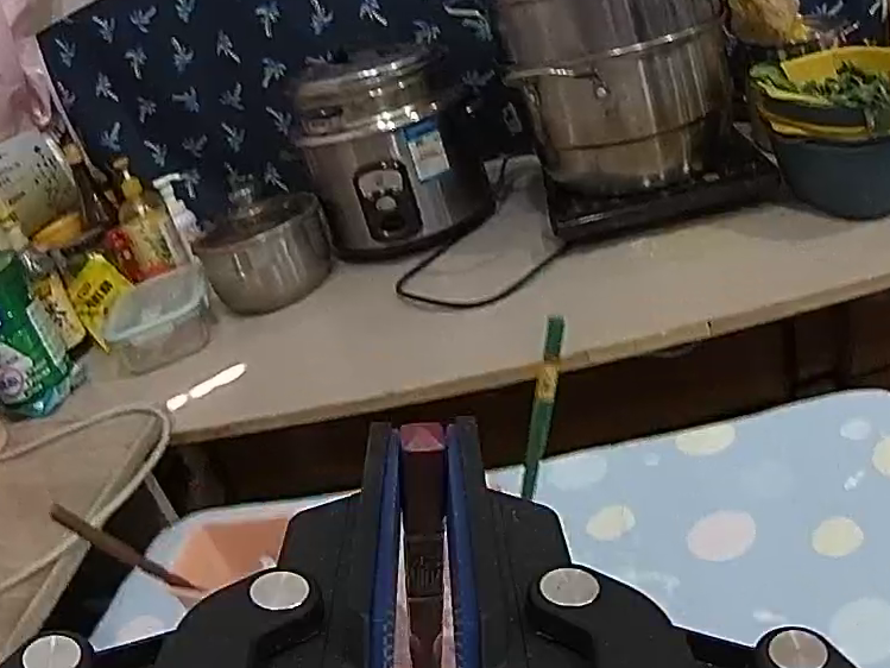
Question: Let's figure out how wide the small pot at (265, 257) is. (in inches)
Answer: about 7.0 inches

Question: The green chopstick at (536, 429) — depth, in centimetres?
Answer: about 34.1 centimetres

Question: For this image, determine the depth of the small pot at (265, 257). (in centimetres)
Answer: about 95.5 centimetres

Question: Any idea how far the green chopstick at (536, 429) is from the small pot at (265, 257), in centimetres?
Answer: about 67.4 centimetres

